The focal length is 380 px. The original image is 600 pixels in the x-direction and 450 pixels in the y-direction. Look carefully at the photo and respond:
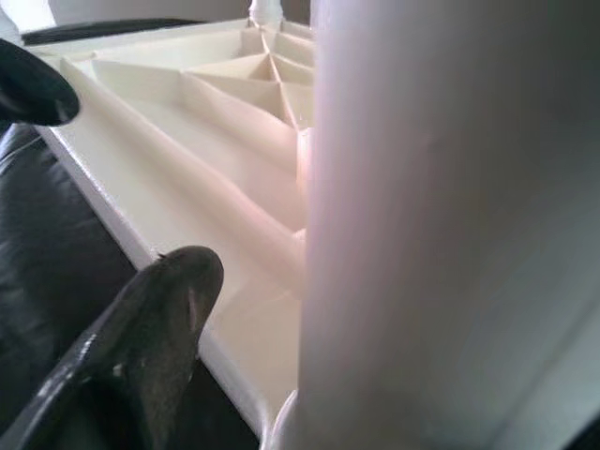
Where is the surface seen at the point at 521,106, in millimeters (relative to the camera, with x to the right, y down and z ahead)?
(43, -22, 74)

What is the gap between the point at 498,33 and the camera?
0.250 ft

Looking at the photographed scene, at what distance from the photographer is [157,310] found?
6.6 cm

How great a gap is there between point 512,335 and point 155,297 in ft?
0.21

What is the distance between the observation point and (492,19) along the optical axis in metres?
0.08

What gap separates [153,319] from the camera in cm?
6.5

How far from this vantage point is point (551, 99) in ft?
0.23

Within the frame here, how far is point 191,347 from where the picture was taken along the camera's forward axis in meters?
0.09

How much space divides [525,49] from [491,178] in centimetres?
3.2

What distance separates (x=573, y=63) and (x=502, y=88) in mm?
12

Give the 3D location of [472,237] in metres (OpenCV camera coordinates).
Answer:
(0.028, 0.003, 0.062)

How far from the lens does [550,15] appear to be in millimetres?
72

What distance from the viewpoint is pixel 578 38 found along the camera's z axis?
7.0cm

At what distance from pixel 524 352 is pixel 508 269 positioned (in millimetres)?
18

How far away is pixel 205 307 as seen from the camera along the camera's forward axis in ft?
0.29

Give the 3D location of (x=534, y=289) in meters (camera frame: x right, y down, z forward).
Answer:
(0.038, 0.011, 0.062)

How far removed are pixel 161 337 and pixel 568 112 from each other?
0.280 ft
